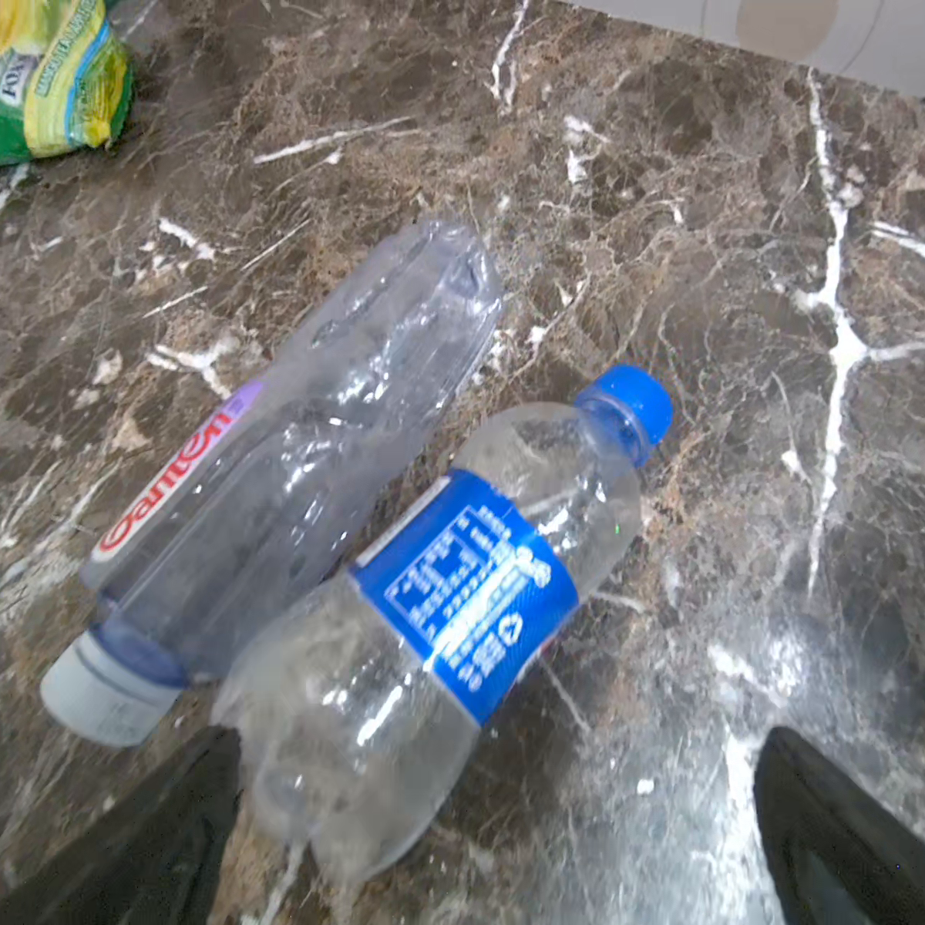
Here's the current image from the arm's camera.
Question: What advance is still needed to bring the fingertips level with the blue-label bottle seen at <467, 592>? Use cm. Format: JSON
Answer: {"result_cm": 3.9}

